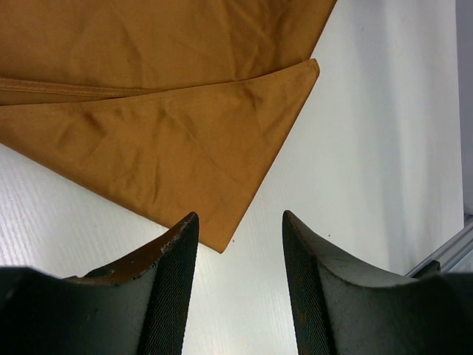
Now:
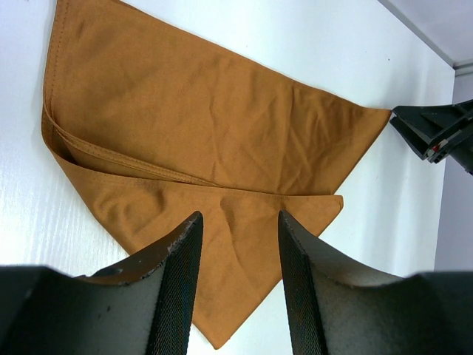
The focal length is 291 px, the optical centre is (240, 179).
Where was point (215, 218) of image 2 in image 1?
[169, 126]
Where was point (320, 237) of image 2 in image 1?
[306, 115]
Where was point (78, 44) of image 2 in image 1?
out of view
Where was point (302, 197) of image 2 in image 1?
[269, 76]
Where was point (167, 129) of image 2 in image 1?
[68, 41]
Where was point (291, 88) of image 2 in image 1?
out of view
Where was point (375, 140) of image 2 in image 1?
out of view
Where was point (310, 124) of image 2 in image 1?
out of view
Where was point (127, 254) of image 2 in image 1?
[84, 188]
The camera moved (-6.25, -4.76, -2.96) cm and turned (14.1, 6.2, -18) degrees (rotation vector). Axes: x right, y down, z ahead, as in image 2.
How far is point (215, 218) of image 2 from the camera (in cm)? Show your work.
Same point in image 1: (169, 126)
Lens distortion: small
With the camera's turn undone = (169, 126) rotated by (-14.1, -6.2, 18) degrees = (146, 172)
Disparity in x = 146 − 215 = -69 px
Pixels from centre = 146 − 240 = -94 px
Depth = (focal length × move right − pixels from centre × move ahead) ÷ disparity = (291 × (-6.25) − (-94) × (-2.96)) ÷ (-69) = (-1818.75 − 278.24) ÷ (-69) = -2096.99 ÷ (-69) = 30.4 cm
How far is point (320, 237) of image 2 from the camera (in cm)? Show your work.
Same point in image 1: (306, 115)
Lens distortion: small
With the camera's turn undone = (306, 115) rotated by (-14.1, -6.2, 18) degrees = (278, 205)
Disparity in x = 278 − 320 = -42 px
Pixels from centre = 278 − 240 = 38 px
Depth = (focal length × move right − pixels from centre × move ahead) ÷ disparity = (291 × (-6.25) − 38 × (-2.96)) ÷ (-42) = (-1818.75 − (-112.48)) ÷ (-42) = -1706.27 ÷ (-42) = 40.6 cm
